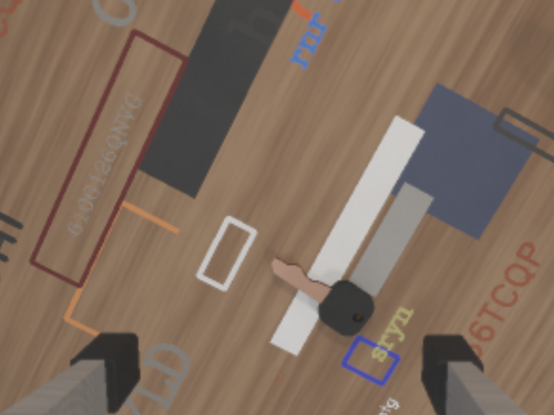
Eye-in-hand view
### What's the distance to the key near column 331, row 298 from the camera position, in cm?
19.0 centimetres

### What's the depth of pixel column 253, row 249 in this frame, in cm?
19.3 centimetres

### Check: pixel column 8, row 304 nearer than 37 centimetres to camera? True or false?
true

### Tell me how far it is between the key near column 331, row 298 and pixel column 143, row 110. [cm]
9.9 centimetres

### Give me the range from the camera to pixel column 143, row 110. [cm]
18.8 centimetres

